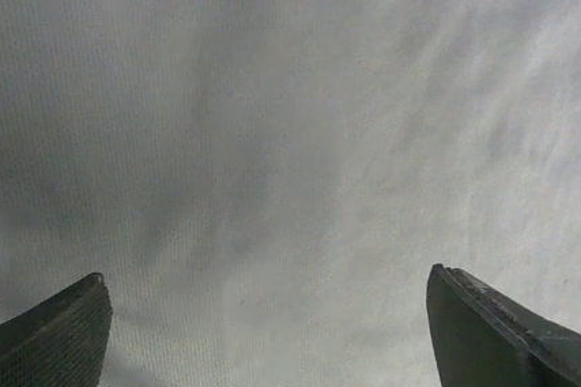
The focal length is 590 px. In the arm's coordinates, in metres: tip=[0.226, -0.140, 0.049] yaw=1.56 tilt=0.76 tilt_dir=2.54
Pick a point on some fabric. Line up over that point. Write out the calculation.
Fabric: at (248, 94)
Where the gripper would land: (220, 242)
Gap right in the picture ≈ 0.010 m
Gap up in the picture ≈ 0.044 m
Picture right, in the arm's axes = (cos(yaw), sin(yaw)) = (cos(1.56), sin(1.56)) = (0.011, 1.000)
Picture up, in the arm's axes = (-sin(yaw), cos(yaw)) = (-1.000, 0.011)
Move = gap right × picture right + gap up × picture up = 0.010 × (0.011, 1.000) + 0.044 × (-1.000, 0.011) = (-0.044, 0.010) m
Goal = tip + move = (0.226, -0.140) + (-0.044, 0.010) = (0.182, -0.130) m
Distance to move = √((-0.044)² + 0.010²) = 0.045 m
Lined up to begin with (within 0.02 m)? 0.045 ≥ 0.02, so no
